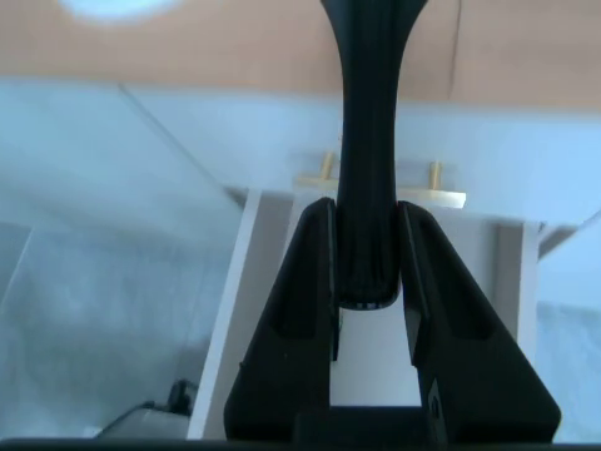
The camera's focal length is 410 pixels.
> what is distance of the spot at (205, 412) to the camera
0.488 m
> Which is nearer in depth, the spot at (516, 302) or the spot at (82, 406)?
the spot at (516, 302)
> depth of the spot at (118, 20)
0.285 m
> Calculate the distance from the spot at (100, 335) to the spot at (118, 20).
0.997 m
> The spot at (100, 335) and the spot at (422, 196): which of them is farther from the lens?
the spot at (100, 335)
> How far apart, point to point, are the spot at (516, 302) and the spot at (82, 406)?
1.071 m
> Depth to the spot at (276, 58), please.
0.250 m
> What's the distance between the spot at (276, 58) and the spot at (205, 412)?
0.411 m
